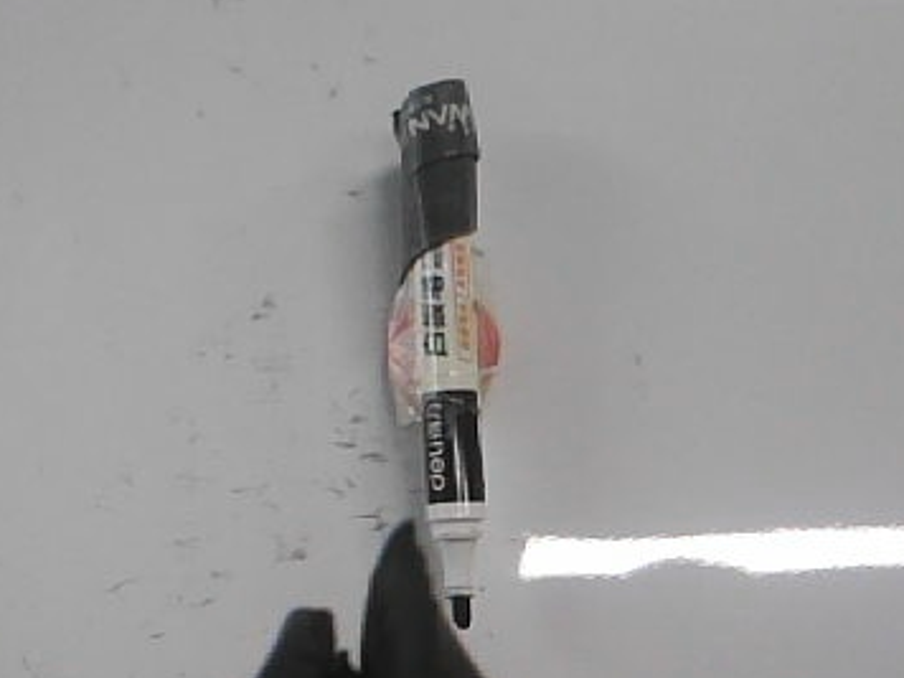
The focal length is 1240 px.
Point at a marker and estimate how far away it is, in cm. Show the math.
Position in the image: (438, 300)
Edge pixels: (426, 86), (472, 615)
Size in pixels = √((472 - 426)² + (615 - 86)²) = 531 px
Real size ≈ 13.8 cm
Distance from the camera = focal length · real size / size in pixels = 1240 · 13.8 / 531 = 32.2 cm
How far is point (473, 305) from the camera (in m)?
0.316
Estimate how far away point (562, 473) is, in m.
0.331
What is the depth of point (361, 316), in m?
0.341
